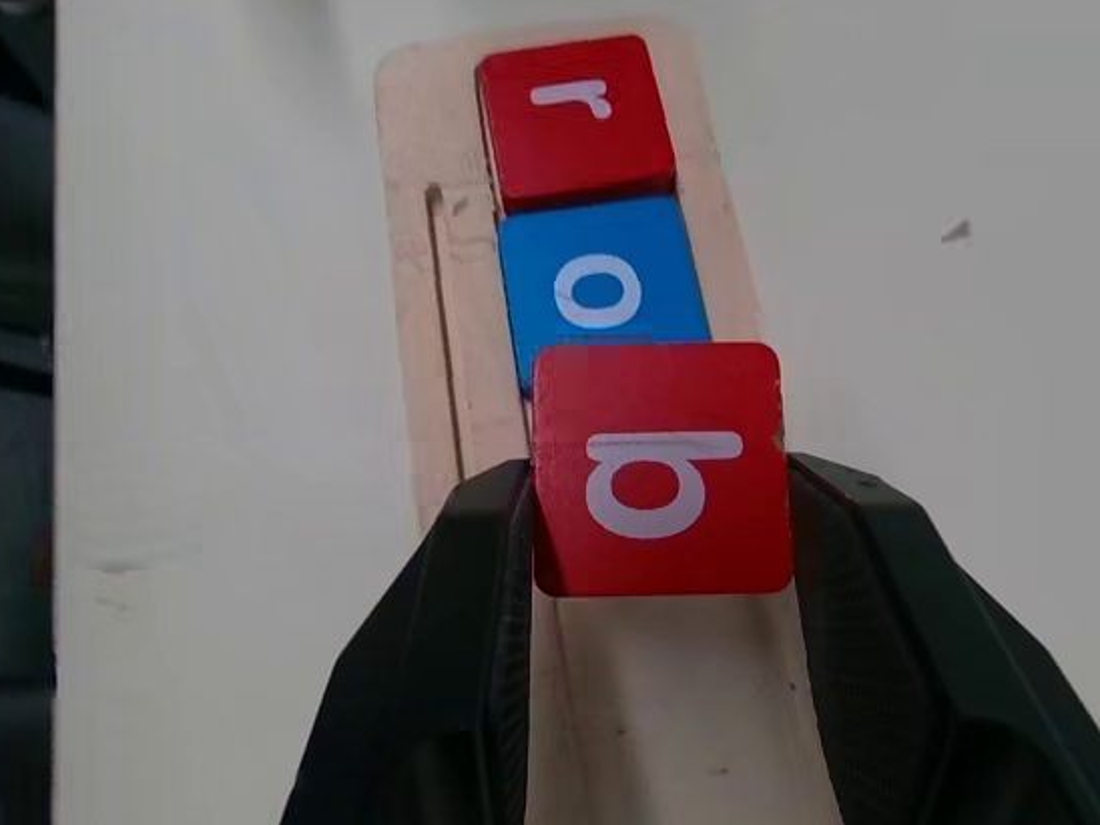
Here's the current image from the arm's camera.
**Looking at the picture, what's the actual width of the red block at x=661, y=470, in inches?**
It's about 1.2 in across.

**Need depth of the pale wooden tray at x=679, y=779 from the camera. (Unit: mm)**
It's about 108 mm away.

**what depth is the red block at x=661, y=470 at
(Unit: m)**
Looks like 0.096 m.

